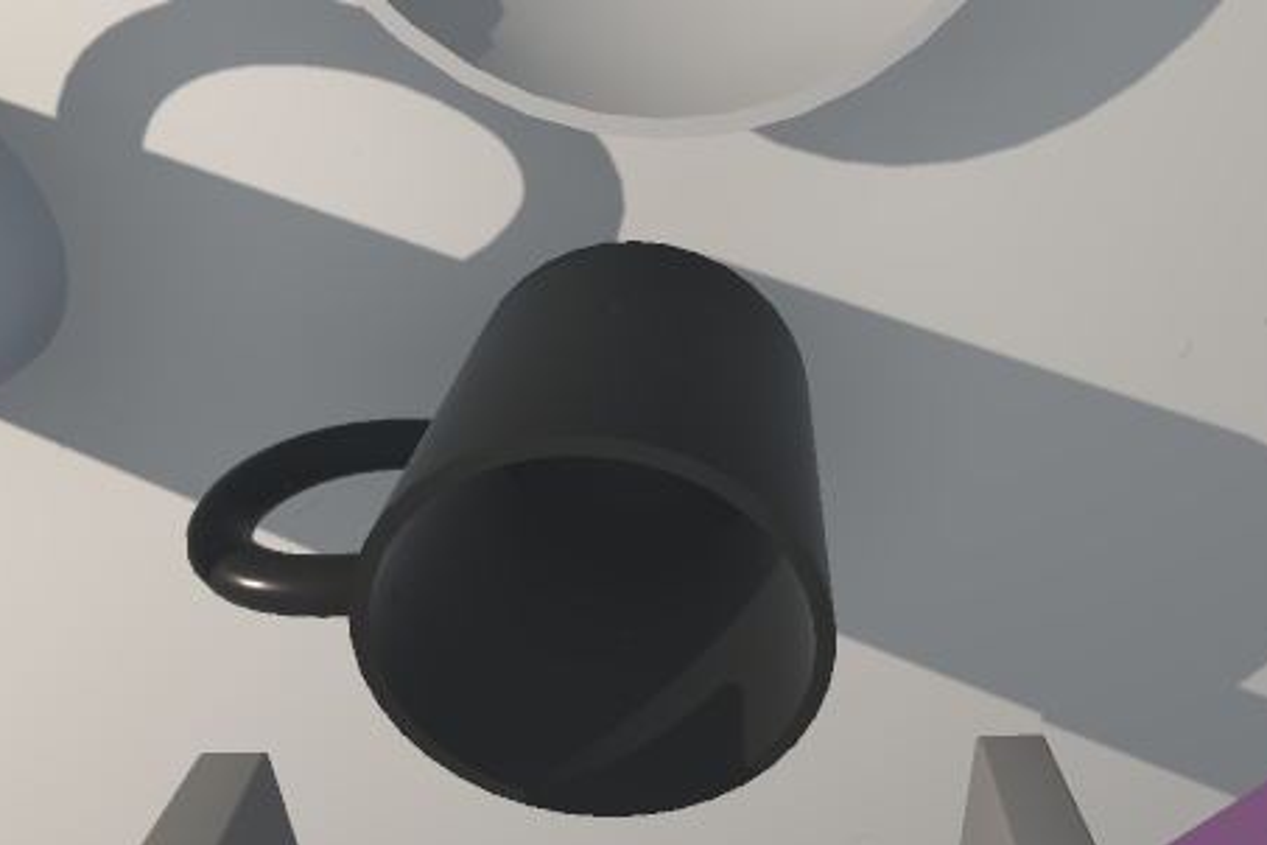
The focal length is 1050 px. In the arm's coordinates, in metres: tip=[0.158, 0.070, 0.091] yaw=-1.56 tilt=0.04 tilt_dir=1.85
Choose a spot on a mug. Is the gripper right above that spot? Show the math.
Mug: pixel (577, 566)
Going straight down, the gripper lands at: (673, 448)
Gap right in the picture ≈ -0.020 m
Gap up in the picture ≈ -0.022 m
Picture right, in the arm's axes = (cos(yaw), sin(yaw)) = (cos(-1.56), sin(-1.56)) = (0.011, -1.000)
Picture up, in the arm's axes = (-sin(yaw), cos(yaw)) = (1.000, 0.011)
Move = gap right × picture right + gap up × picture up = -0.020 × (0.011, -1.000) + (-0.022) × (1.000, 0.011) = (-0.022, 0.020) m
New position = tip + move = (0.158, 0.070) + (-0.022, 0.020) = (0.136, 0.090) m
Length of the move = √((-0.022)² + 0.020²) = 0.030 m
Lined up (within 0.02 m)? 0.030 ≥ 0.02, so no
